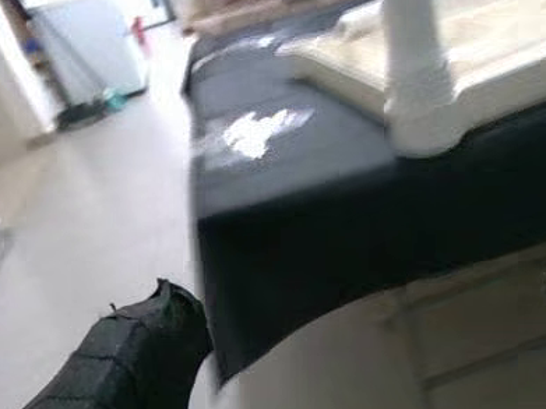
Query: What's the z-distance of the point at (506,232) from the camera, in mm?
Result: Roughly 452 millimetres.
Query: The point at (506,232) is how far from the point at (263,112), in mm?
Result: Roughly 313 millimetres.
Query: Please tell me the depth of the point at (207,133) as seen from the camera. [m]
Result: Roughly 0.642 metres.
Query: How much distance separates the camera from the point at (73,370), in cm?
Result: Roughly 7.4 centimetres.
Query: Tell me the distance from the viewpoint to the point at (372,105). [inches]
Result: Roughly 21.4 inches.
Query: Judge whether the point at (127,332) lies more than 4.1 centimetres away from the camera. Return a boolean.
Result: True
